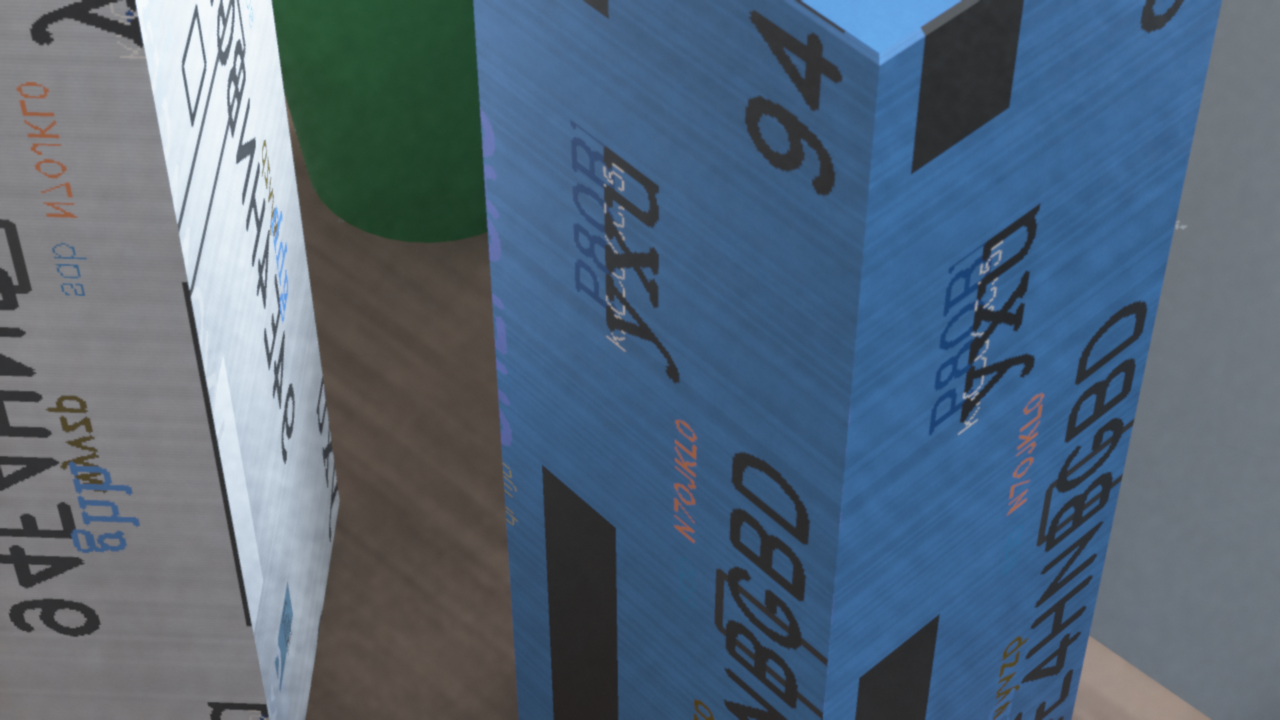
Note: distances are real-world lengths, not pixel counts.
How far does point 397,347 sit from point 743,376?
212 mm

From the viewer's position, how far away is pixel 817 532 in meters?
0.354

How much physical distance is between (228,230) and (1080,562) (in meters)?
0.143

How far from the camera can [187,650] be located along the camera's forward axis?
433 mm

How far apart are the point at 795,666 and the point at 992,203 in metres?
0.085

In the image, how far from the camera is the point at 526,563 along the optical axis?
0.434m

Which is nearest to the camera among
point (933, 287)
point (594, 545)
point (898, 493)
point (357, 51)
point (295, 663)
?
point (933, 287)

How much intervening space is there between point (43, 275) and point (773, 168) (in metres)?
0.113

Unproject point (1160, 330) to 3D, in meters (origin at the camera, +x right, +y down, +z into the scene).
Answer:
(0.109, -0.006, 0.554)

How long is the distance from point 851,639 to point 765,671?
20 mm

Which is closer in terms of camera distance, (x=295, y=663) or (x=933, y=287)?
(x=933, y=287)

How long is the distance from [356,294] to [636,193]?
224 millimetres

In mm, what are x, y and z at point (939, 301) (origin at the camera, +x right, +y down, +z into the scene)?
(38, -7, 331)

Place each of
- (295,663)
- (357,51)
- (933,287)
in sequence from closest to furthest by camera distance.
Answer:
1. (933,287)
2. (295,663)
3. (357,51)

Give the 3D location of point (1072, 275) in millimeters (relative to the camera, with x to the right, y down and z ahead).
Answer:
(58, -11, 355)

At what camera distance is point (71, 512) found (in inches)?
16.03

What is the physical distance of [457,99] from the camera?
533mm

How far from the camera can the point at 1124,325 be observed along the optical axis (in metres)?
0.377

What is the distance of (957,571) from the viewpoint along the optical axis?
1.264ft

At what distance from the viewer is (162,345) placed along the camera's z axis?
1.238 feet

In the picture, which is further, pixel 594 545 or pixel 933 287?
pixel 594 545

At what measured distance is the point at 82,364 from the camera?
381mm
